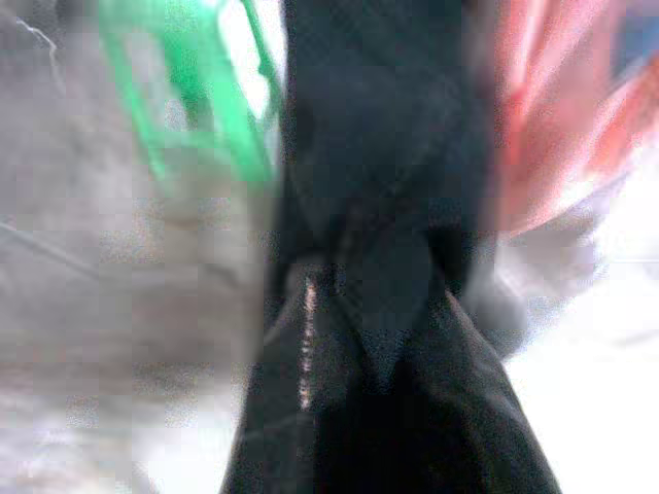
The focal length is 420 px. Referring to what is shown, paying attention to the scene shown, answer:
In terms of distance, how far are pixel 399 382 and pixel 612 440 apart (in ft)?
2.597

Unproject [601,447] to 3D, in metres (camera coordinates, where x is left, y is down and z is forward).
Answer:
(-0.419, 0.312, 0.656)

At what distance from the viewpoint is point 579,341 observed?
75.9 centimetres

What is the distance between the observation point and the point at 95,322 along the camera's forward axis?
35.16 inches

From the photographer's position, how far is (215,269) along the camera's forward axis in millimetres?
947

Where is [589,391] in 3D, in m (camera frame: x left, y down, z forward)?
(-0.431, 0.243, 0.705)

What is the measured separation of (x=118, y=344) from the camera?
0.869 meters

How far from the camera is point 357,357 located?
0.057 m

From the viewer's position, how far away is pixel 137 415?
81.2 centimetres

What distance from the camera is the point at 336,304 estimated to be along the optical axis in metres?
0.062

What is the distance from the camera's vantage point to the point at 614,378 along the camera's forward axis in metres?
0.714

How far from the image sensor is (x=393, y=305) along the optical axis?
62 millimetres

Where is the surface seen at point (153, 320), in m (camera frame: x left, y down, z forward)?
(0.380, 0.155, 0.887)

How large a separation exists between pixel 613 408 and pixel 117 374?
2.976ft
